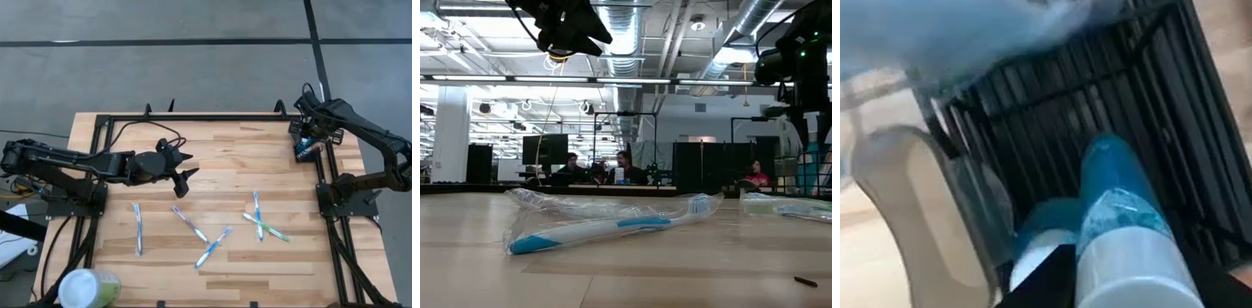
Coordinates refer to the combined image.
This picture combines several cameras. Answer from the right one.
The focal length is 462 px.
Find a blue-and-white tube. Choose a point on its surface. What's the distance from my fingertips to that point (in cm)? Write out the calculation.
Where the fingertips would meet: at (1125, 265), depth: about 10.9 cm
Blue-and-white tube: at (1121, 270), depth: about 7.8 cm
Forward = object depth - fingertip depth = 7.8 - 10.9 = -3.1 cm
Right of the fingertips: about -0.4 cm
Down from the fingertips: about -0.4 cm
Distance = sqrt(forward^2 + right^2 + down^2) = sqrt((-3.1)^2 + (-0.4)^2 + (-0.4)^2) = 3.2 cm
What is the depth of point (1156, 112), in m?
0.212
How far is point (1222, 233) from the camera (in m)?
0.202
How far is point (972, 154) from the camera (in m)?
0.213
